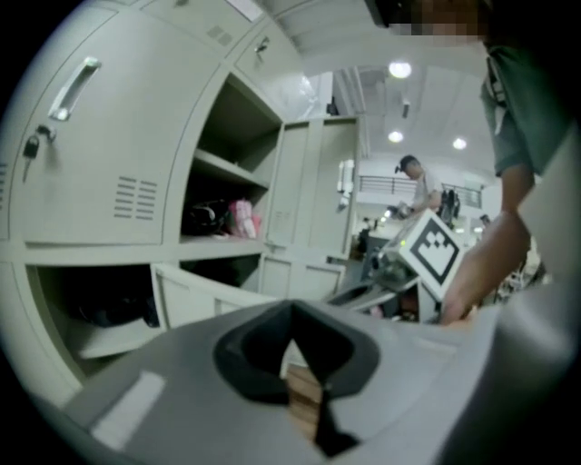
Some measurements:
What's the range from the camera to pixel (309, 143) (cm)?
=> 38.7 cm
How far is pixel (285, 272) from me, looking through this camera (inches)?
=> 16.7 in
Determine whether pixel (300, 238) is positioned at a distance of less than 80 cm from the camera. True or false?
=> true
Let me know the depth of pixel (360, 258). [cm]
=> 429.0 cm
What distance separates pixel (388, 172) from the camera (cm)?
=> 535.8 cm
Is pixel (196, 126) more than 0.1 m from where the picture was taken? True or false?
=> true
